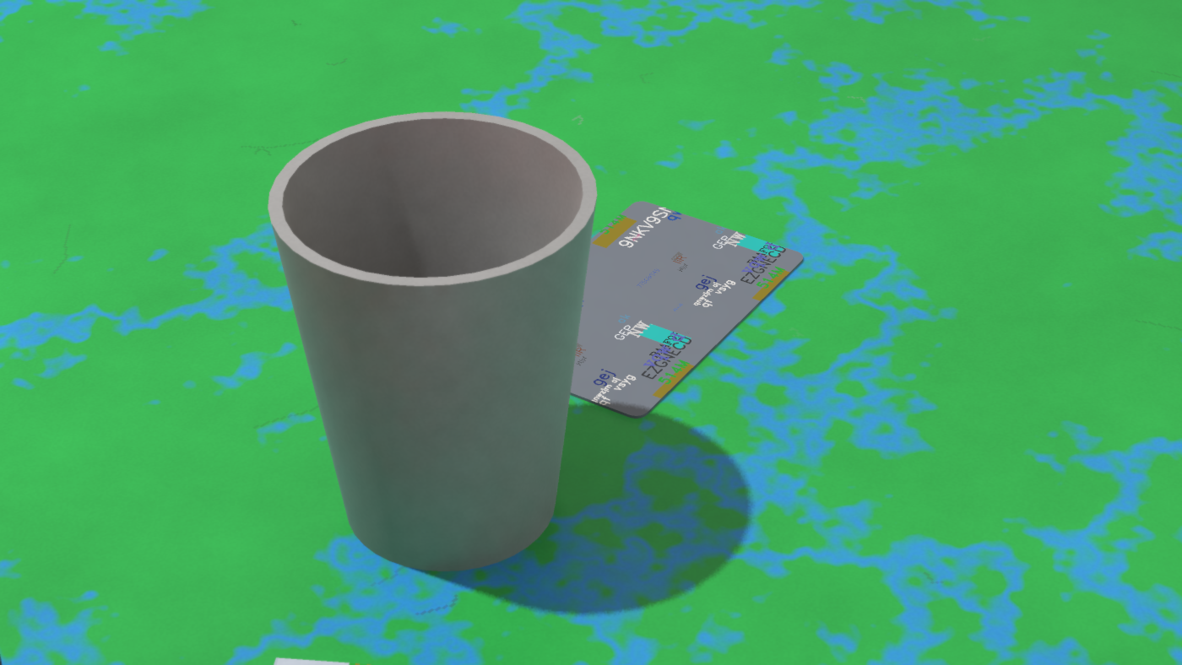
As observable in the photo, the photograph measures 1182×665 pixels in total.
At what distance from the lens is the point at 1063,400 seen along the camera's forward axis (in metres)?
0.57

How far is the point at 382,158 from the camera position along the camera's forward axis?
519mm

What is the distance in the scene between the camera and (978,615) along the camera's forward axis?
0.51 metres

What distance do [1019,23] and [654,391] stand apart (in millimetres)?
229

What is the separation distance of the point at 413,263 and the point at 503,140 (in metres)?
0.04

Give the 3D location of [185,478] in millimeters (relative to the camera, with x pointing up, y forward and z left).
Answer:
(-35, 549, 97)

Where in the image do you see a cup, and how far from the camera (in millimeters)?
(440, 352), 476 millimeters

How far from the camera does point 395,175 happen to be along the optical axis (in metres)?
0.52

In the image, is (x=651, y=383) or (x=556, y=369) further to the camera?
(x=651, y=383)

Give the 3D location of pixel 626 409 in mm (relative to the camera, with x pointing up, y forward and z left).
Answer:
(-19, 568, -9)

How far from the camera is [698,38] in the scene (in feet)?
2.38

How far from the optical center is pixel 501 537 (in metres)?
0.52

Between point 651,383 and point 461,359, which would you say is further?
point 651,383

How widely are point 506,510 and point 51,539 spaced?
10.7 cm

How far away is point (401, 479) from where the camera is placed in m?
0.50

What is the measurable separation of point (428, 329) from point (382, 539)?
0.228ft

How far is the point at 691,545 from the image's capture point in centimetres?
52.7
